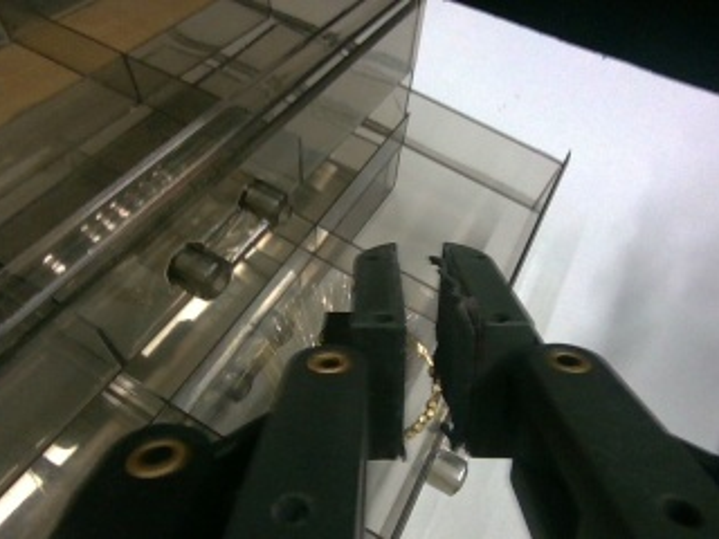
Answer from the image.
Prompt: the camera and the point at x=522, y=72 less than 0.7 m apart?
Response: yep

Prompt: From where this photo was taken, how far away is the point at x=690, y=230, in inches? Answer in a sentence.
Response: The camera is separated from the point at x=690, y=230 by 9.9 in.

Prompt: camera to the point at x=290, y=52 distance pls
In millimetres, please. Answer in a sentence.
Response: From the viewpoint of this photo, the point at x=290, y=52 is 136 mm away.

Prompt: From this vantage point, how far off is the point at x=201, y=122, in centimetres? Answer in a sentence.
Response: The range from the camera to the point at x=201, y=122 is 11.7 cm.

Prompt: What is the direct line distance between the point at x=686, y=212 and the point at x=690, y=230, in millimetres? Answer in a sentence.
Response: The distance from the point at x=686, y=212 to the point at x=690, y=230 is 13 mm.

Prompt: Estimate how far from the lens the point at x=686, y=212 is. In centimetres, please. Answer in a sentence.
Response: Measured from the camera, the point at x=686, y=212 is 25.9 cm away.

